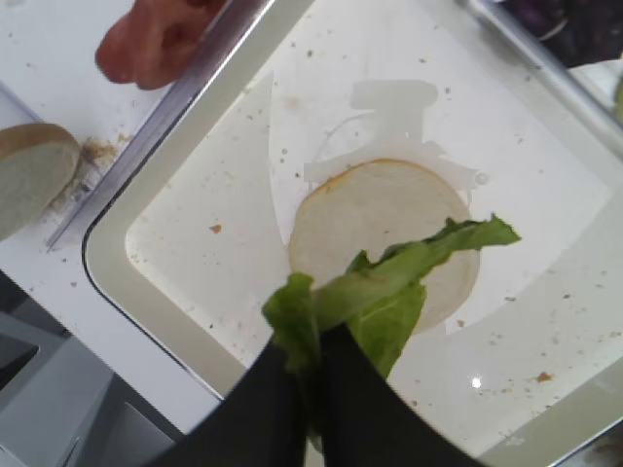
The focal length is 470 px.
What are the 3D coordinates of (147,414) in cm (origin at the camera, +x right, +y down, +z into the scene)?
(-17.3, 20.4, 49.8)

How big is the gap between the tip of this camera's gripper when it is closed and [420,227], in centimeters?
12.8

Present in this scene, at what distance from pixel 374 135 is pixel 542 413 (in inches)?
6.92

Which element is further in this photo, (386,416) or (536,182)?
(536,182)

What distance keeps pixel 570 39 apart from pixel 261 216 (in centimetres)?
16.4

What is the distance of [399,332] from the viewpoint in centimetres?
14.0

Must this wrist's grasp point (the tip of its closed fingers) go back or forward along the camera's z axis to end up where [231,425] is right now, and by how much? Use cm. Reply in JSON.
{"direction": "back", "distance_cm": 4.8}

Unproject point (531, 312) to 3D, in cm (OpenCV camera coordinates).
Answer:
(11.2, 4.8, 24.6)

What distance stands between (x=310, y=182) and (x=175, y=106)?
0.075 meters

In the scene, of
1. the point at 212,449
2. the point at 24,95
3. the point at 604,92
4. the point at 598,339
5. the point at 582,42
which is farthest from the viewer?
the point at 24,95

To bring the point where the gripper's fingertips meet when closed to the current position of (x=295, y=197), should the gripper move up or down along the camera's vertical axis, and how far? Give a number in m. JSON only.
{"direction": "up", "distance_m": 0.044}

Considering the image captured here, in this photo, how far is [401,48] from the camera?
0.226 metres

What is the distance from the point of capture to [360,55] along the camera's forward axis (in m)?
0.230

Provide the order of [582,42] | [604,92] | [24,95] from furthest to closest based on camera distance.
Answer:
[24,95] → [604,92] → [582,42]

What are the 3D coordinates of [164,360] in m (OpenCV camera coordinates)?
(-0.092, 0.087, 0.294)

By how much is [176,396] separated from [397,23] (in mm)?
250

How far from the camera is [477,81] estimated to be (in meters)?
0.224

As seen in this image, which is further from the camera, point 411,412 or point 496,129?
point 496,129

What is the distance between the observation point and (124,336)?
0.294 meters

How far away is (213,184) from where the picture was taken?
25.7 cm

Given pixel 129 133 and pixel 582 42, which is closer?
pixel 582 42

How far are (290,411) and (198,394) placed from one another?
0.244m

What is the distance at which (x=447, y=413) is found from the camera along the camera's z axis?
26.9 cm

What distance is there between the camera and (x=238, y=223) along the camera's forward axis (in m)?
0.260

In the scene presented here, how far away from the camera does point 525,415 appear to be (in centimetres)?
26.1

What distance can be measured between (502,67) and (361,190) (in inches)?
3.38

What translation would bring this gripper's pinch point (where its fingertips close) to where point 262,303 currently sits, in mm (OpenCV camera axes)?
(-29, 15, 150)
